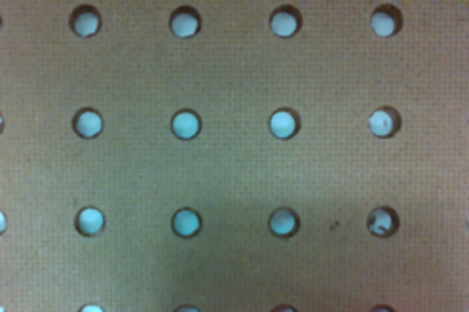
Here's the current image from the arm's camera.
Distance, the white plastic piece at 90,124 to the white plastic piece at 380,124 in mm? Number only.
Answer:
75
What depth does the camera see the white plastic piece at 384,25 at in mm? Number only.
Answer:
150
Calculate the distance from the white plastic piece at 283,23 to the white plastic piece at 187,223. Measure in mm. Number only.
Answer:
57
